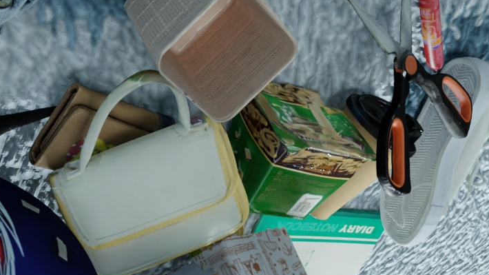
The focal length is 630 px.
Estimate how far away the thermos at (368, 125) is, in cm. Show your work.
Opposite edges: (364, 93), (325, 219)
Real span across the line of sight ≈ 14.6 cm
Apparent span = sqrt((364 - 325)^2 + (219 - 93)^2) = 132 px
Distance from the camera = focal length * real span / apparent span = 630 * 14.6 / 132 = 69.7 cm
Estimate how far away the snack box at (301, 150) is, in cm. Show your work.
Opposite edges: (250, 209), (347, 117)
Real span across the line of sight ≈ 13.5 cm
Apparent span = sqrt((347 - 250)^2 + (209 - 117)^2) = 134 px
Distance from the camera = focal length * real span / apparent span = 630 * 13.5 / 134 = 63.5 cm
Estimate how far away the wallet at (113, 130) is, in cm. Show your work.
Opposite edges: (31, 164), (161, 113)
Real span across the line of sight ≈ 12.8 cm
Apparent span = sqrt((161 - 31)^2 + (164 - 113)^2) = 140 px
Distance from the camera = focal length * real span / apparent span = 630 * 12.8 / 140 = 57.6 cm
